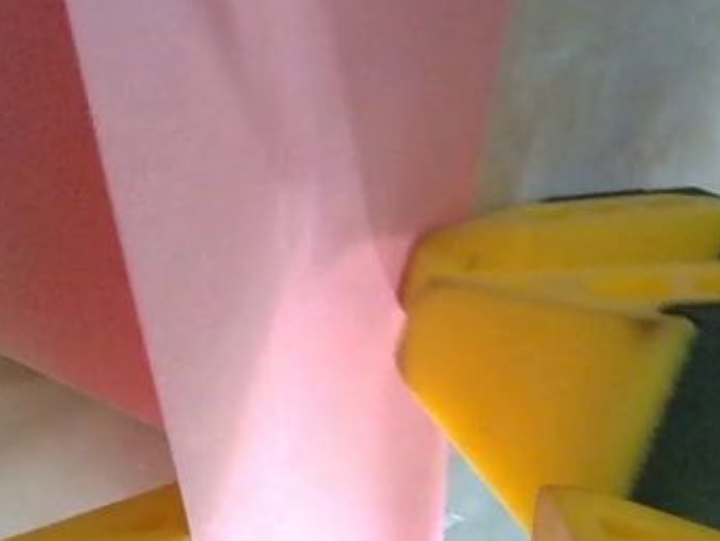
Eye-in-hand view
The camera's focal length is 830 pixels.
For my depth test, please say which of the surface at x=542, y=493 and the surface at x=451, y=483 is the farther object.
It would be the surface at x=451, y=483.
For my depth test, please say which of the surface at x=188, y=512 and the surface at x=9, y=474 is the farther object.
It would be the surface at x=9, y=474.
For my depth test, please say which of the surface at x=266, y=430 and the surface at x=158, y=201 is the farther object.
It would be the surface at x=266, y=430.
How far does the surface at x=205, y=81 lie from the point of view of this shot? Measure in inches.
Roughly 3.9in from the viewpoint.
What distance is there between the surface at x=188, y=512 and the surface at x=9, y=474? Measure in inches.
That's roughly 1.3in.
